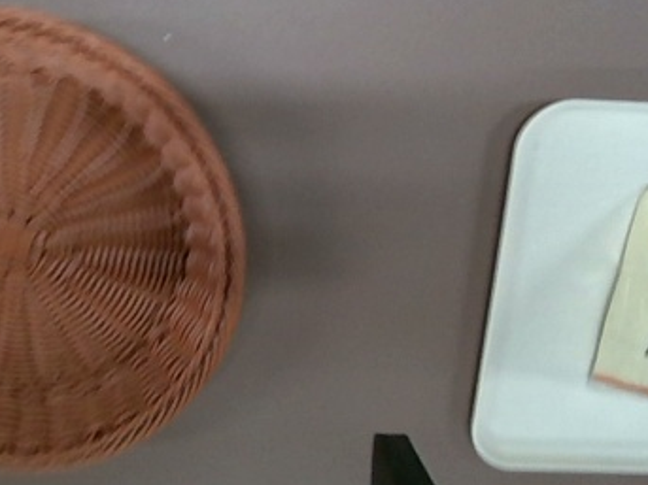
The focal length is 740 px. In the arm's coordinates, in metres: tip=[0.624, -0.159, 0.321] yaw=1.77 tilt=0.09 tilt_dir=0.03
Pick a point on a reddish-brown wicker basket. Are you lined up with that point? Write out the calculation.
Reddish-brown wicker basket: at (2, 238)
Going straight down, the gripper lands at: (199, 185)
Error right in the picture ≈ -0.131 m
Error up in the picture ≈ -0.046 m
Picture right, in the arm's axes = (cos(yaw), sin(yaw)) = (cos(1.77), sin(1.77)) = (-0.198, 0.980)
Picture up, in the arm's axes = (-sin(yaw), cos(yaw)) = (-0.980, -0.198)
Move = error right * picture right + error up * picture up = -0.131 * (-0.198, 0.980) + (-0.046) * (-0.980, -0.198) = (0.071, -0.119) m
Goal = tip + move = (0.624, -0.159) + (0.071, -0.119) = (0.695, -0.278) m
Distance to move = sqrt(0.071^2 + (-0.119)^2) = 0.139 m
Lined up (within 0.02 m)? 0.139 >= 0.02, so no
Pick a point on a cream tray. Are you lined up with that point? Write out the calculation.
Cream tray: at (571, 295)
Going straight down, the gripper lands at: (199, 185)
Error right in the picture ≈ 0.248 m
Error up in the picture ≈ -0.090 m
Picture right, in the arm's axes = (cos(yaw), sin(yaw)) = (cos(1.77), sin(1.77)) = (-0.198, 0.980)
Picture up, in the arm's axes = (-sin(yaw), cos(yaw)) = (-0.980, -0.198)
Move = error right * picture right + error up * picture up = 0.248 * (-0.198, 0.980) + (-0.090) * (-0.980, -0.198) = (0.039, 0.261) m
Goal = tip + move = (0.624, -0.159) + (0.039, 0.261) = (0.663, 0.102) m
Distance to move = sqrt(0.039^2 + 0.261^2) = 0.264 m
Lined up (within 0.02 m)? 0.264 >= 0.02, so no
